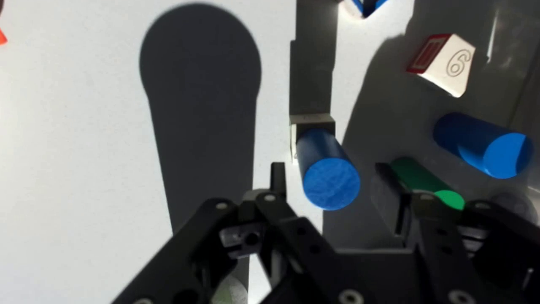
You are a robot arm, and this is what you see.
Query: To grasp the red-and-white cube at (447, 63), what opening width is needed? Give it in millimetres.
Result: 34mm
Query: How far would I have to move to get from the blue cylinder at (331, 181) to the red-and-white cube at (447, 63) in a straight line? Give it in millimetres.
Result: 110mm
